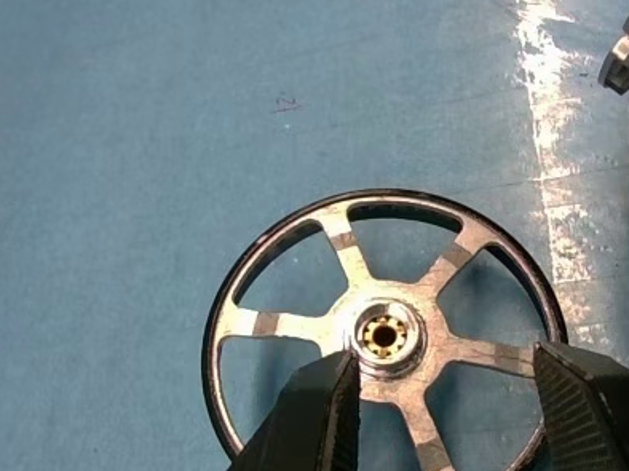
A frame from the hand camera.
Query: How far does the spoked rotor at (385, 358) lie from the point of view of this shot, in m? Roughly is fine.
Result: 0.14 meters.
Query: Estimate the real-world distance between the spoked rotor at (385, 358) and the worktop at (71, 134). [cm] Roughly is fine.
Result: 19 centimeters.
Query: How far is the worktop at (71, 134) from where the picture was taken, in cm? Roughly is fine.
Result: 28 centimeters.
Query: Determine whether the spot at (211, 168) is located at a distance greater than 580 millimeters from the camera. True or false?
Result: False.
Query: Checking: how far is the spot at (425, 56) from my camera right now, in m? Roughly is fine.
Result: 0.22 meters.
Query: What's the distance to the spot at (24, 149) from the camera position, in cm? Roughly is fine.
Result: 28 centimeters.
